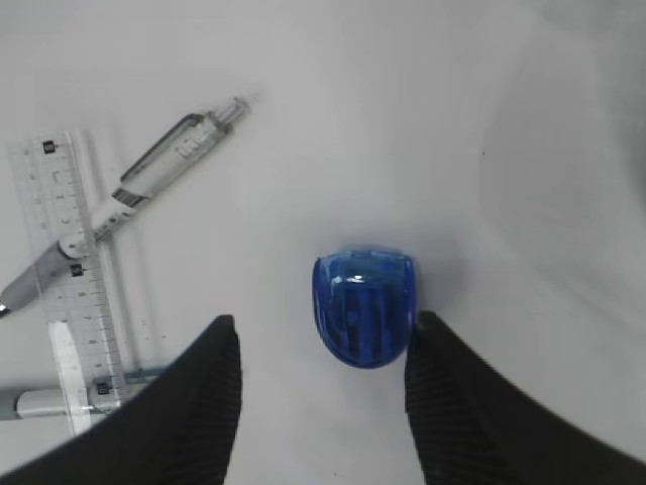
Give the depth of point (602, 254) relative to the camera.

6.8 inches

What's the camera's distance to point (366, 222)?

7.4 inches

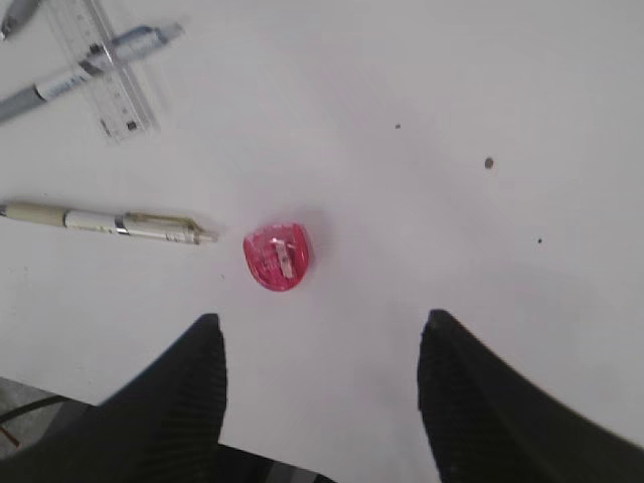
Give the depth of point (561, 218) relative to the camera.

11.8 inches

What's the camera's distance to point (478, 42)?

11.4 inches

